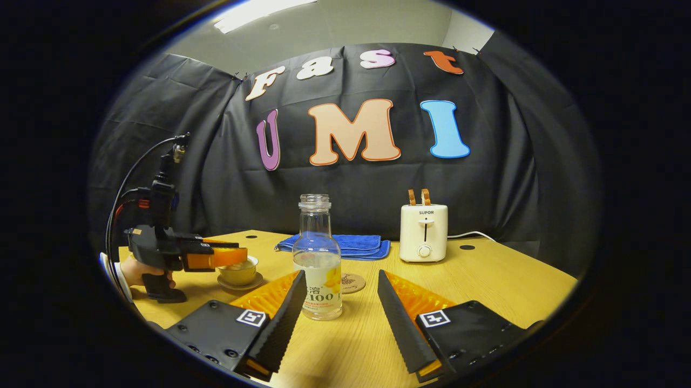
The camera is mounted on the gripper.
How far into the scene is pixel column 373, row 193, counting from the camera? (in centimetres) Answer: 62.7
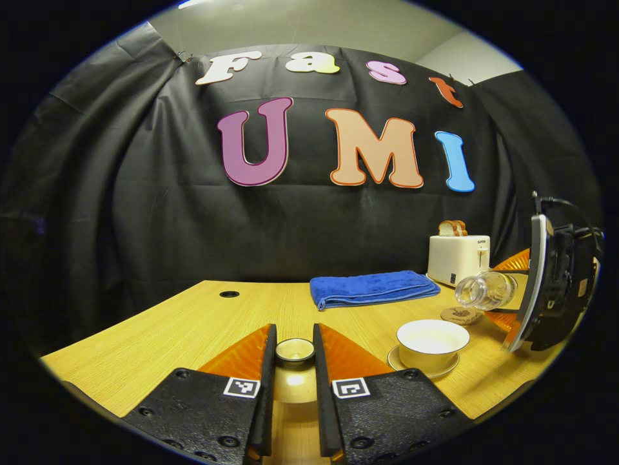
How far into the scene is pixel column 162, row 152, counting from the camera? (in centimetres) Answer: 47.8
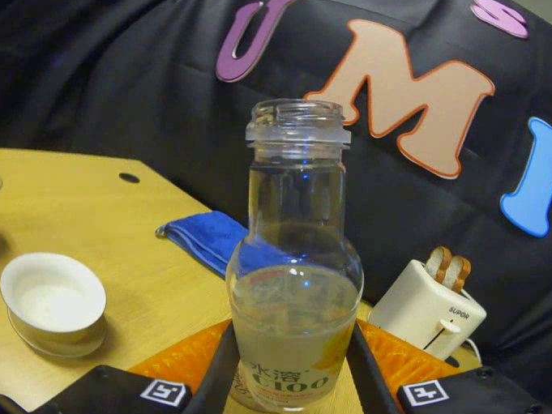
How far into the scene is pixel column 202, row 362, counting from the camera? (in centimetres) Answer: 9.2
